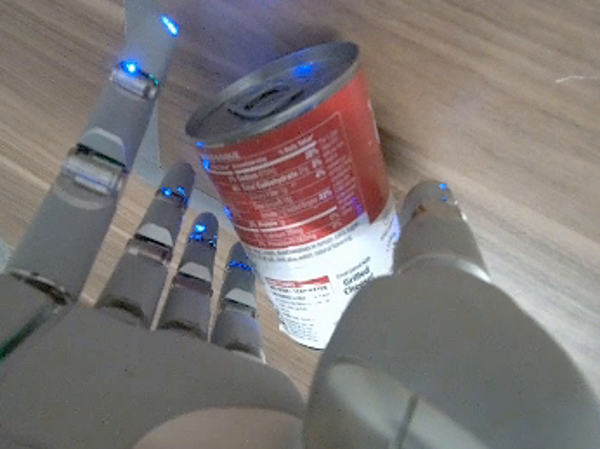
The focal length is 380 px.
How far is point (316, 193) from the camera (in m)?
0.127
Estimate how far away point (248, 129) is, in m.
0.120
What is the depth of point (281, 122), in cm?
11.7
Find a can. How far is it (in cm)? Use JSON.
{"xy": [286, 137], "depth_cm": 11.9}
